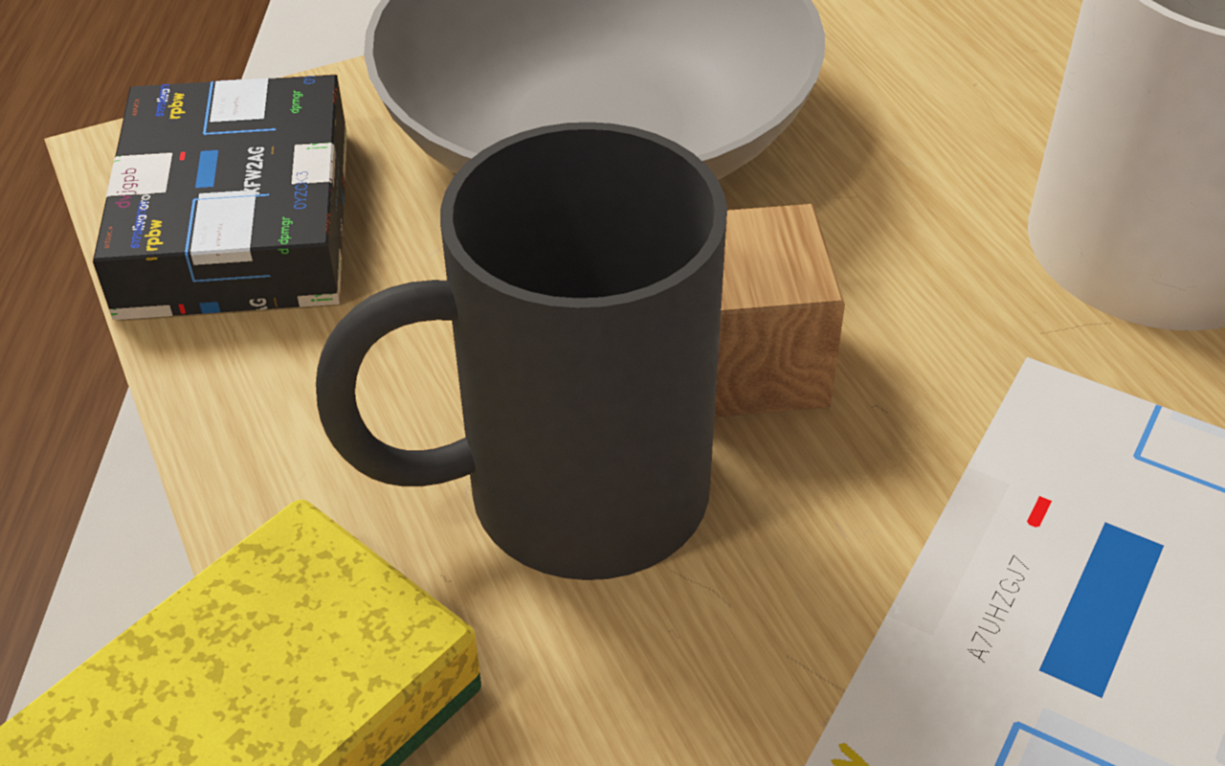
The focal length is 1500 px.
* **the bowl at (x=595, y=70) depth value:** 57 centimetres
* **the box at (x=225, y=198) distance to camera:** 48 centimetres
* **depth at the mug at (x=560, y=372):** 35 centimetres
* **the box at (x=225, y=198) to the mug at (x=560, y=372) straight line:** 18 centimetres
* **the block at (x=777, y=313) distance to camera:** 42 centimetres
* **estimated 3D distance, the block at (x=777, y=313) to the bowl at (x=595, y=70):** 18 centimetres
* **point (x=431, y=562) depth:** 41 centimetres
